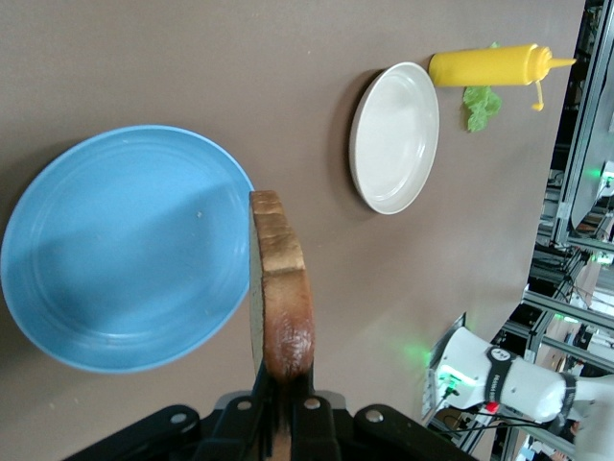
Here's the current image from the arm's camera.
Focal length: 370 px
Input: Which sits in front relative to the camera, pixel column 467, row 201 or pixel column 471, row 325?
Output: pixel column 467, row 201
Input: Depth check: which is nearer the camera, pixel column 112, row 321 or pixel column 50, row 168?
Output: pixel column 50, row 168
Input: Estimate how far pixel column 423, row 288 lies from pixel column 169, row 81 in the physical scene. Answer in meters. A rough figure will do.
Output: 0.61 m
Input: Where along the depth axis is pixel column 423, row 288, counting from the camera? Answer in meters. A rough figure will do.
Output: 0.75 m
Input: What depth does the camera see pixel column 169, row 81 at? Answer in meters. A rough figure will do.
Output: 0.29 m
